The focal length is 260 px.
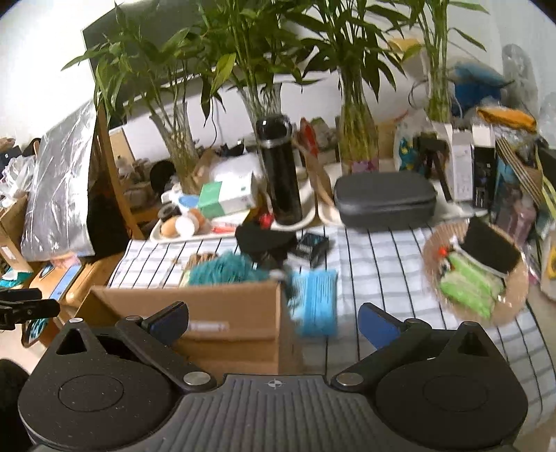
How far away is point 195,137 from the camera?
1.180m

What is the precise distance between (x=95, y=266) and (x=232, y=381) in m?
0.824

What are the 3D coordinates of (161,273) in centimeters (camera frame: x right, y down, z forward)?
(-25.3, 7.1, 54.0)

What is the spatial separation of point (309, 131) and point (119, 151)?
3.549ft

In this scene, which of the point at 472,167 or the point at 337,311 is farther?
the point at 472,167

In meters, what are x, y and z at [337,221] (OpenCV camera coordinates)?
(0.135, -0.044, 0.547)

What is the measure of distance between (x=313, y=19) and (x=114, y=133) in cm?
124.7

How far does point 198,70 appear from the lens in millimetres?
522

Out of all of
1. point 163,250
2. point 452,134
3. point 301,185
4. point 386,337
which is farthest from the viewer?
point 301,185

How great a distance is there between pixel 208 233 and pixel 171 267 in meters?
0.124

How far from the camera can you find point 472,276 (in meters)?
0.324

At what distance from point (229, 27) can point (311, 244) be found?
0.495 m

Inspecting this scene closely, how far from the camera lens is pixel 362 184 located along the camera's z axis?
0.517 m

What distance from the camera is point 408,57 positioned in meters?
0.413

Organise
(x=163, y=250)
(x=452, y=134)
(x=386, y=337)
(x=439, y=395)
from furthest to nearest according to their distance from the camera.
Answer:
1. (x=163, y=250)
2. (x=452, y=134)
3. (x=386, y=337)
4. (x=439, y=395)

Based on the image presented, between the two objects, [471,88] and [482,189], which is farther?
[471,88]

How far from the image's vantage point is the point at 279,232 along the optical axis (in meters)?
0.505

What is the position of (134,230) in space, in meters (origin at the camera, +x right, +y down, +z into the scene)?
(-0.536, -0.043, 0.893)

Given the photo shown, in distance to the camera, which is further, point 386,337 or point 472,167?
point 472,167

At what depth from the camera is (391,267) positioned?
0.426m

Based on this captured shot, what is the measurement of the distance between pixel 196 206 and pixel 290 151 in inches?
11.71

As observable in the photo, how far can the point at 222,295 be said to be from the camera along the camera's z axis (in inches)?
9.97

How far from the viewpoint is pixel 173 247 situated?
0.608 m
